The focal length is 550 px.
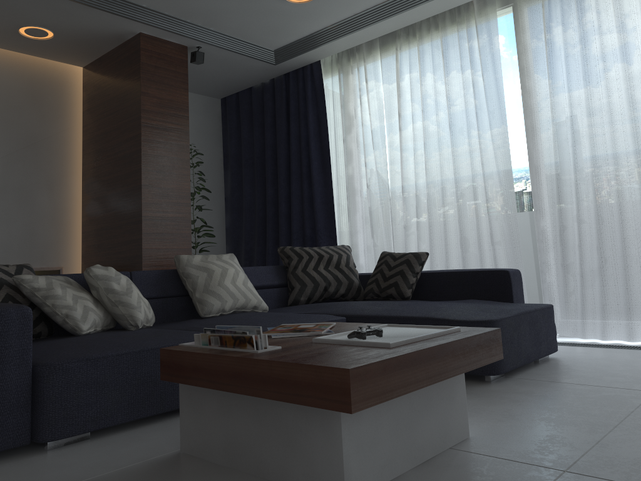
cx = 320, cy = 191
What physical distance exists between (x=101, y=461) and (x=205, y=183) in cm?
446

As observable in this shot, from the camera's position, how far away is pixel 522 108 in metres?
4.18

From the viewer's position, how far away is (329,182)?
5214 mm

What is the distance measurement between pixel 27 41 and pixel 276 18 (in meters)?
2.09

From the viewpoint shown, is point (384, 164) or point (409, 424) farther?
point (384, 164)

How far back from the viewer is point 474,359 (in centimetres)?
170

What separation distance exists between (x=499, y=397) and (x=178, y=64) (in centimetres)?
370

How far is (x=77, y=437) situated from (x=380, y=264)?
7.80 ft

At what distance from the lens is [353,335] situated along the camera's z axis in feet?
5.67

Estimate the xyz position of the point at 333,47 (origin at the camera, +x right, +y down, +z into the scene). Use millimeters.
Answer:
(117, -1310, 5062)

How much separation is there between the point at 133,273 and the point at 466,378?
6.24ft

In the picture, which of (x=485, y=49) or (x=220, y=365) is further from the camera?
(x=485, y=49)

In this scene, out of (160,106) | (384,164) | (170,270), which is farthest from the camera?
(384,164)

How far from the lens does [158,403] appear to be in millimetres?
2177

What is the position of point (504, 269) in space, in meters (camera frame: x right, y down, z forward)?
(1.14, 0.49, 3.43)

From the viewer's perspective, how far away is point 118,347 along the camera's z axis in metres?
2.15

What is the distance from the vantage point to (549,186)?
387 centimetres

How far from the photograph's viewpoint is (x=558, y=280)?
12.4 feet

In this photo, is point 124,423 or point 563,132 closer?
point 124,423

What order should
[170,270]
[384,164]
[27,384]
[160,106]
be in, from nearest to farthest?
[27,384], [170,270], [160,106], [384,164]

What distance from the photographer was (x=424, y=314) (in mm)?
2865

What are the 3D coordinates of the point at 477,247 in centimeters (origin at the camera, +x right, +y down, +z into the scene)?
(121, 43, 423)

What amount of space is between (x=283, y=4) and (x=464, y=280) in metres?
2.40
